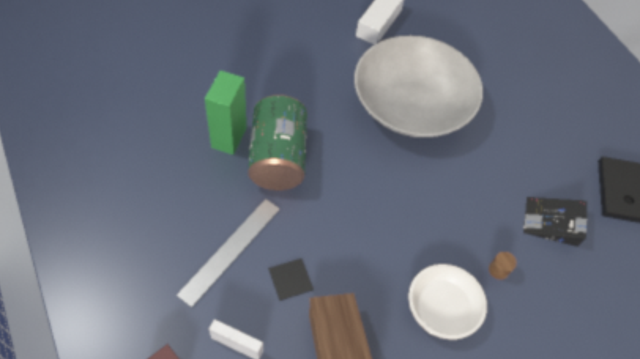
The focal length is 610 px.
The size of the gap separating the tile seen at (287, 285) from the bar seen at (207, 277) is 41 mm.
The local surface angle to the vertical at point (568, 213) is 70°.
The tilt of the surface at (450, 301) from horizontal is 0°.
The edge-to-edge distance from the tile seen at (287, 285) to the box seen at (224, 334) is 64 mm.
